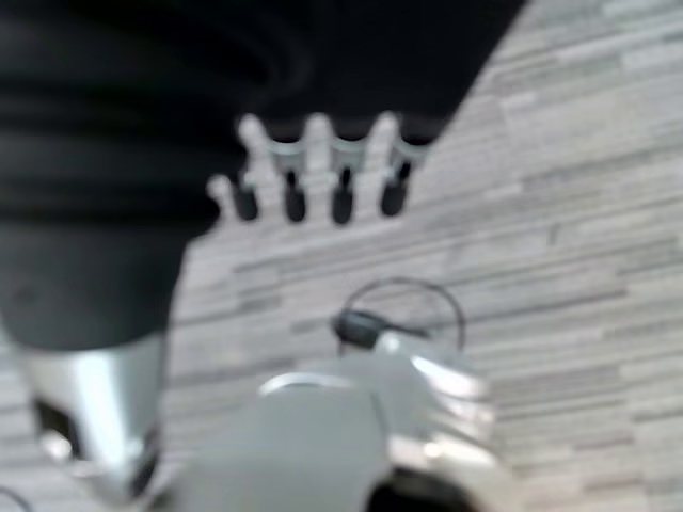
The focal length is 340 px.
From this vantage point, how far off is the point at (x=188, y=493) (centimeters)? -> 16.6 centimeters
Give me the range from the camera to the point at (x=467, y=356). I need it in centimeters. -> 58.6 centimeters
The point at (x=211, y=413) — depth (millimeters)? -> 684 millimeters
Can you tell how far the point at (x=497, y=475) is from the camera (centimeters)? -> 21.4 centimeters
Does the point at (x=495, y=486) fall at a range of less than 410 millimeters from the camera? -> yes
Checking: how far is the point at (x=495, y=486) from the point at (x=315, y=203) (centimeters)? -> 52.3 centimeters
